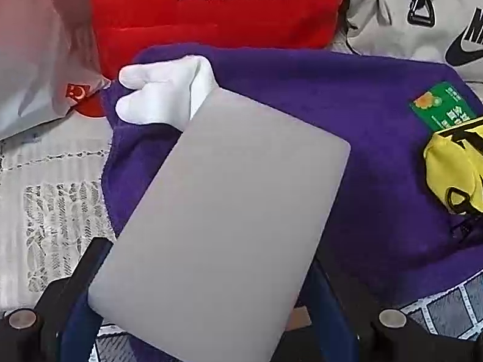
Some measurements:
Which is closer to the camera if you compare the white foam block @ column 204, row 273 and the purple towel @ column 390, row 234? -> the white foam block
Judging by the image, how wide do you think the white foam block @ column 204, row 273 is? -> I'd estimate 0.049m.
